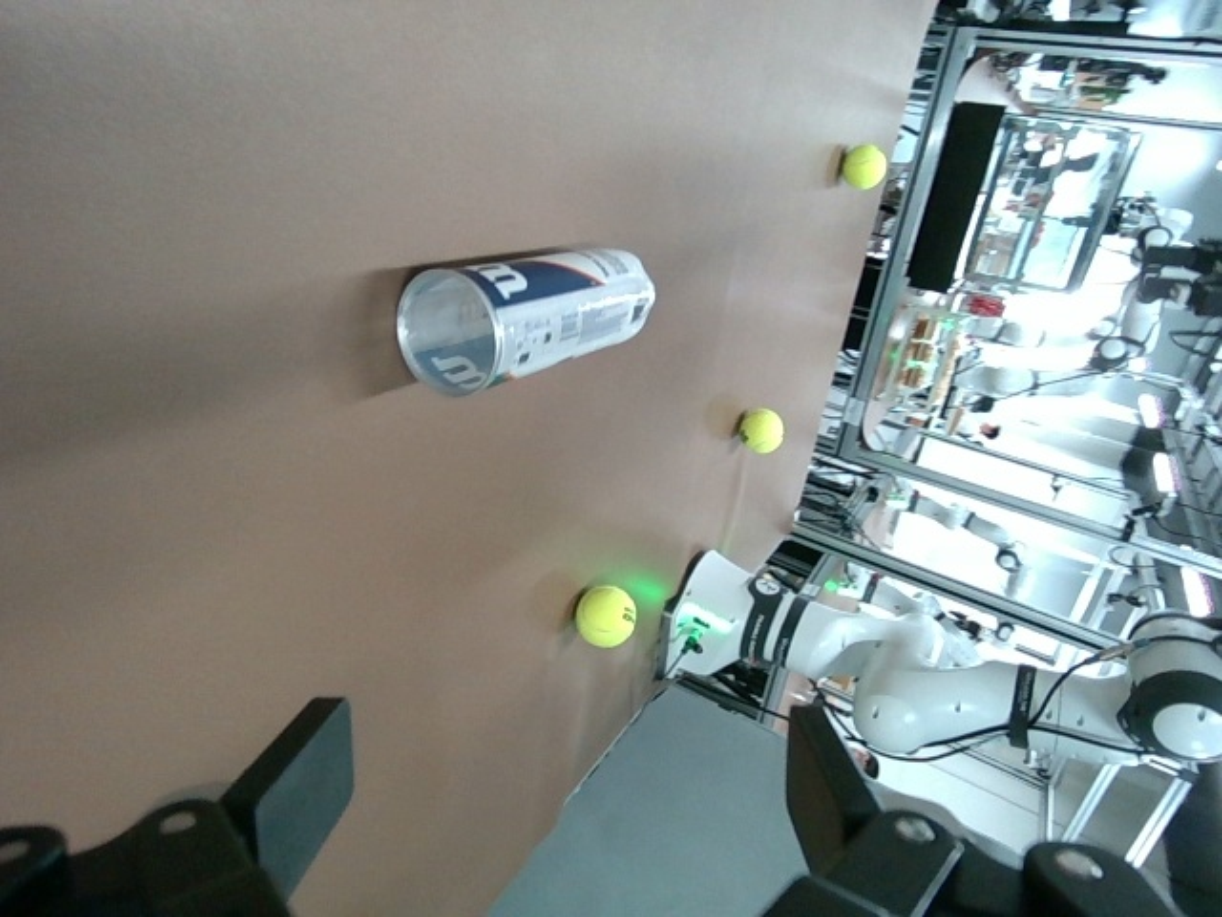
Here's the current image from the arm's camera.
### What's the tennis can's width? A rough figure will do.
~7 centimetres

